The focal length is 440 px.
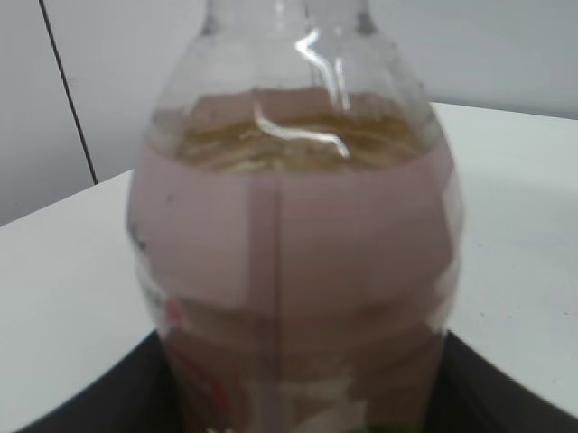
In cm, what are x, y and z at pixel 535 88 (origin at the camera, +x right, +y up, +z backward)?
(32.6, 15.0, -59.3)

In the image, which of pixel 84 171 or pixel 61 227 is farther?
pixel 84 171

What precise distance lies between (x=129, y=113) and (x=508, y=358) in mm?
489

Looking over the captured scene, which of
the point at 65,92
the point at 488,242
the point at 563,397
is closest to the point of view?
the point at 563,397

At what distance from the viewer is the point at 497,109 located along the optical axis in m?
0.632

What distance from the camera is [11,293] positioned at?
29.6 centimetres

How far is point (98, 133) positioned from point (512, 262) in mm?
464

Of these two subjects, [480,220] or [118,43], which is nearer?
[480,220]

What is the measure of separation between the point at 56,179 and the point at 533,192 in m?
0.500

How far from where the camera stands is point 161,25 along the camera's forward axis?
0.545 meters

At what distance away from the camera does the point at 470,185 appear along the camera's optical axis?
42.3 cm

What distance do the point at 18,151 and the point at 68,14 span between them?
5.99 inches

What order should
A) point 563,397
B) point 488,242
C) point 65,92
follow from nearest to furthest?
point 563,397 → point 488,242 → point 65,92

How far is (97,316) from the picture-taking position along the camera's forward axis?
0.895 feet

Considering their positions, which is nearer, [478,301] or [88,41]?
[478,301]

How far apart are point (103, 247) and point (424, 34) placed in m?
0.523

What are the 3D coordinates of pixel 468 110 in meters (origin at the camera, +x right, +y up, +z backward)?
(0.243, 0.124, -0.606)

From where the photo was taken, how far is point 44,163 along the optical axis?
0.494 metres

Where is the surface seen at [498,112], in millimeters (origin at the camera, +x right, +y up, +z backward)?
(278, 118, -593)

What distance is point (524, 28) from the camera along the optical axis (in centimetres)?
56.5

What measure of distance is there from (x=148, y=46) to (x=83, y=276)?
1.107 feet

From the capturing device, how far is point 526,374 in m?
0.240

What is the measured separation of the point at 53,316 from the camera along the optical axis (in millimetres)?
275
